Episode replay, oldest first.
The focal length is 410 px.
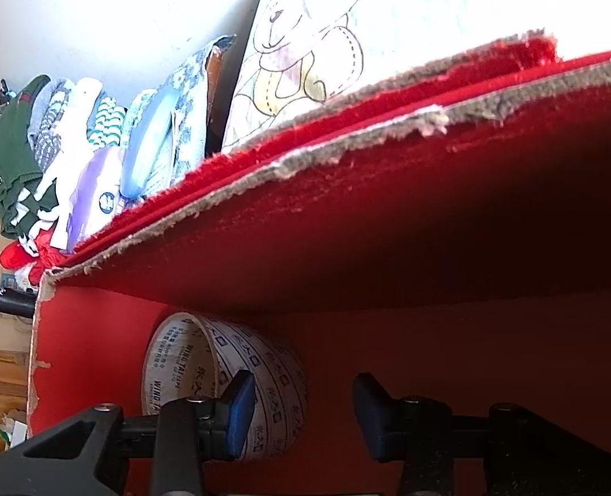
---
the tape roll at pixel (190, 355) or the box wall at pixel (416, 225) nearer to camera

the box wall

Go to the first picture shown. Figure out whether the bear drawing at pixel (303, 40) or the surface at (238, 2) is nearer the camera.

the bear drawing at pixel (303, 40)

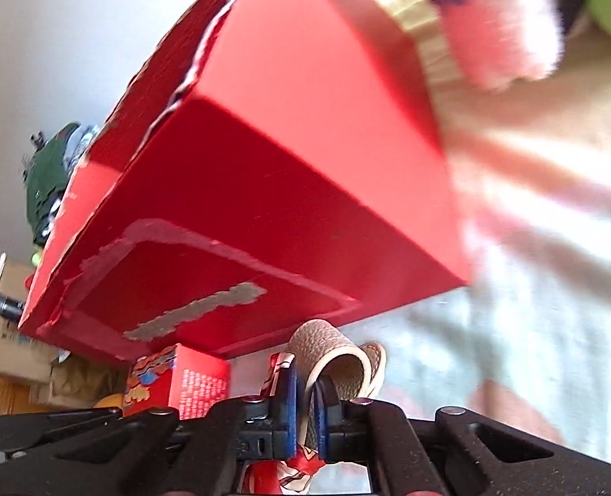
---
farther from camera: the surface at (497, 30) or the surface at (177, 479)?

the surface at (497, 30)

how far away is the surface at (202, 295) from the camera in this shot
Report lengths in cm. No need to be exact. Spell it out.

eighteen centimetres

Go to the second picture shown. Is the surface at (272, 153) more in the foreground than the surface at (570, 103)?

yes

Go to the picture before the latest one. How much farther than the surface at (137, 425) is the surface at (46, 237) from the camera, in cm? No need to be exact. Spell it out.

forty centimetres

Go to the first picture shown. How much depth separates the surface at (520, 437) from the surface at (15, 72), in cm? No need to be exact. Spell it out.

fifty centimetres

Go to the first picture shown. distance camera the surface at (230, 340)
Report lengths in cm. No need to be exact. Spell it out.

eighteen centimetres

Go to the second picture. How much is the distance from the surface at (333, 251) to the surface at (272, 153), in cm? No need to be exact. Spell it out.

five centimetres

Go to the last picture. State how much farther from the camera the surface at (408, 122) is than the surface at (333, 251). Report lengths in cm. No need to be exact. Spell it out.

three centimetres

